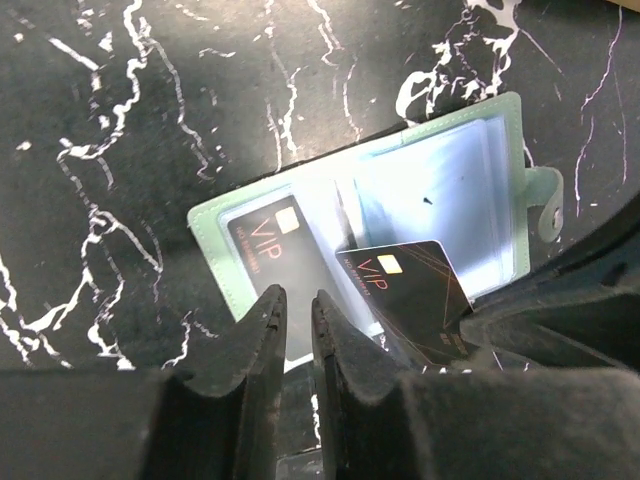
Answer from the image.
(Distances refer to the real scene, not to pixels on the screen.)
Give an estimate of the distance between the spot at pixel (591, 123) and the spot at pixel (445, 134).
around 85 mm
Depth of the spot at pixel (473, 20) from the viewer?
around 186 mm
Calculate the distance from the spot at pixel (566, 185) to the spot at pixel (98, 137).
around 228 mm
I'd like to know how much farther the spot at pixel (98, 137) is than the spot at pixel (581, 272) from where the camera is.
around 25 mm
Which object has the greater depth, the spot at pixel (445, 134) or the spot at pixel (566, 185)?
the spot at pixel (566, 185)
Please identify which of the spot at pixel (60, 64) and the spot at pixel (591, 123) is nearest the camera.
the spot at pixel (60, 64)
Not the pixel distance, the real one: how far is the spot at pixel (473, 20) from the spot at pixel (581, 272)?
around 114 mm
